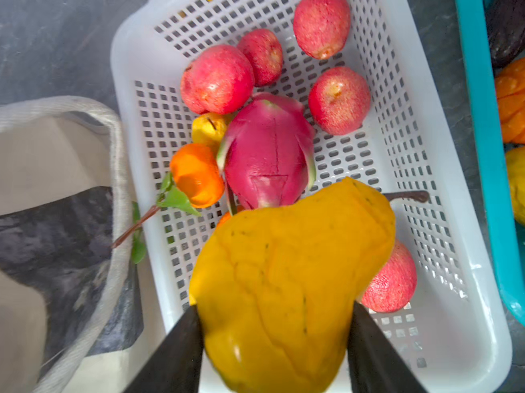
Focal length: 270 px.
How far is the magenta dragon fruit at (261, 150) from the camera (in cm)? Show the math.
True size ≈ 8.3 cm
Edges: (219, 151), (313, 150)
Size in the image = √((313 − 219)² + (151 − 150)²) = 94 px
Distance = focal length × true size / size in the image = 270 × 8.3 / 94 = 23.8 cm
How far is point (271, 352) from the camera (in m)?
0.07
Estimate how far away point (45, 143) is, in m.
0.27
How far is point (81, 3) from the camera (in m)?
0.45
